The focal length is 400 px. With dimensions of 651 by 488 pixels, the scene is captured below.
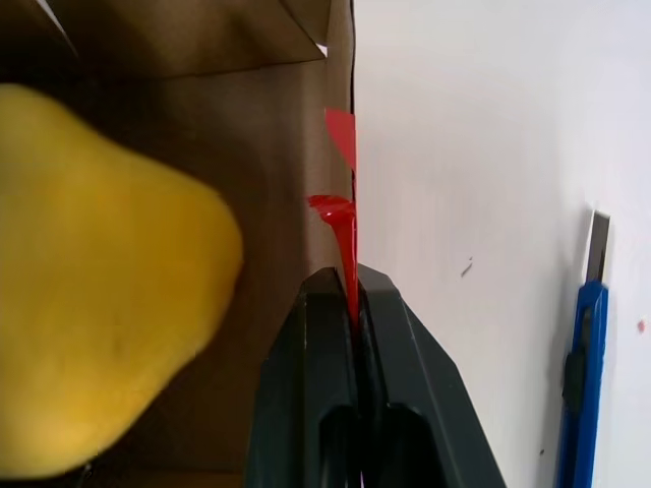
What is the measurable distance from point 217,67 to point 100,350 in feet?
0.352

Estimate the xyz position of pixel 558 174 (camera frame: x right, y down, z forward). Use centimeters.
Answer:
(12.0, -3.3, 19.6)

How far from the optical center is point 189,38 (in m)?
0.133

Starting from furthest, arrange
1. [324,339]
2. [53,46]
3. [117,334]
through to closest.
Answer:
[53,46] > [117,334] > [324,339]

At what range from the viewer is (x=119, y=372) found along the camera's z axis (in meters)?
0.088

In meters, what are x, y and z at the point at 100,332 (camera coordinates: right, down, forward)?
(-0.047, 0.020, 0.086)

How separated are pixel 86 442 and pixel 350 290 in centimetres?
6.9

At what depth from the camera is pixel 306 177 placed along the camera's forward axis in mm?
146

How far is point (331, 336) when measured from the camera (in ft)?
0.213

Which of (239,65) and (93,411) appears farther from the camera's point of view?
(239,65)

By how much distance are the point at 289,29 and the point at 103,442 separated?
128 mm

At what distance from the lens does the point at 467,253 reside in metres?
0.183

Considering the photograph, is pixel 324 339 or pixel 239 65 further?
pixel 239 65

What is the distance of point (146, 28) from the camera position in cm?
12.9

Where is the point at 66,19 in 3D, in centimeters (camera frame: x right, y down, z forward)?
(-7.9, -7.0, 12.5)

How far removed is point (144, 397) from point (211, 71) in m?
0.114

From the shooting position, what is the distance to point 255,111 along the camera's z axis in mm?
149

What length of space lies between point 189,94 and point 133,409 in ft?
0.367

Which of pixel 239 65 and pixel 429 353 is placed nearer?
pixel 429 353

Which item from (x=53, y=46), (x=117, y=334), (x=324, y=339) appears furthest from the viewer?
(x=53, y=46)

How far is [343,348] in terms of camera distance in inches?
2.49

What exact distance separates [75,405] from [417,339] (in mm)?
72

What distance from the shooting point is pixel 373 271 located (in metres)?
0.084
